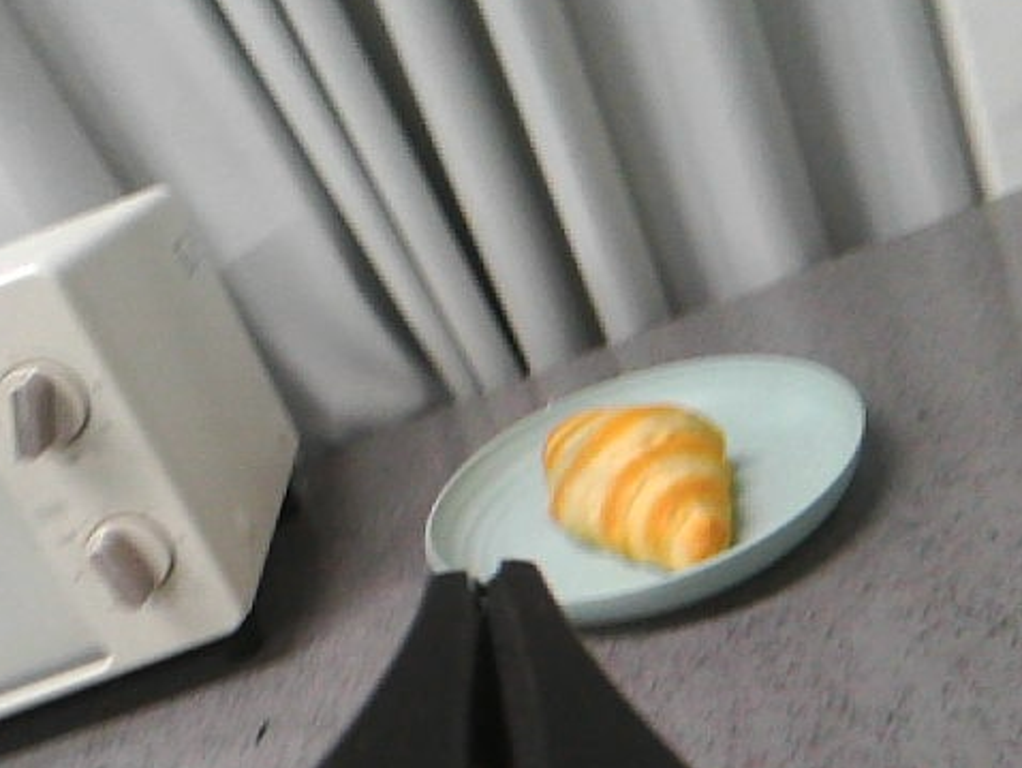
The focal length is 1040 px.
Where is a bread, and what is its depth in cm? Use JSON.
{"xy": [642, 484], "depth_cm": 42.8}
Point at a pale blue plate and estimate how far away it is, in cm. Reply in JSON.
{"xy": [800, 431], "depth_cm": 48.0}
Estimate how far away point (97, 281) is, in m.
0.454
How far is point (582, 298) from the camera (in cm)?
74.2
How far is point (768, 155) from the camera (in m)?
0.697
